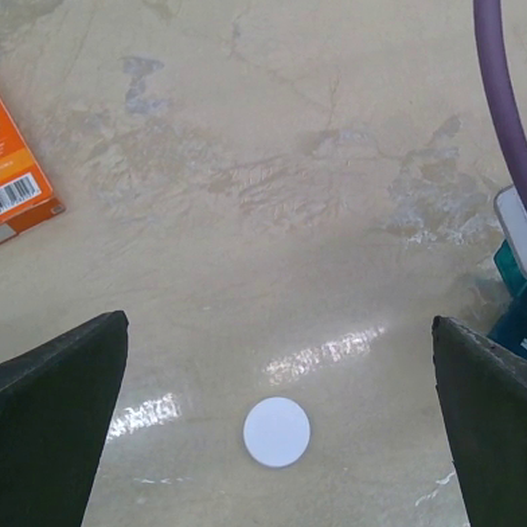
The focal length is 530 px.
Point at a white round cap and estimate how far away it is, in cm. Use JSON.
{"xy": [276, 424], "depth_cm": 31.0}
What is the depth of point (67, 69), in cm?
40.3
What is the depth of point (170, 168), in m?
0.375
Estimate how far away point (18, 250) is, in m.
0.345
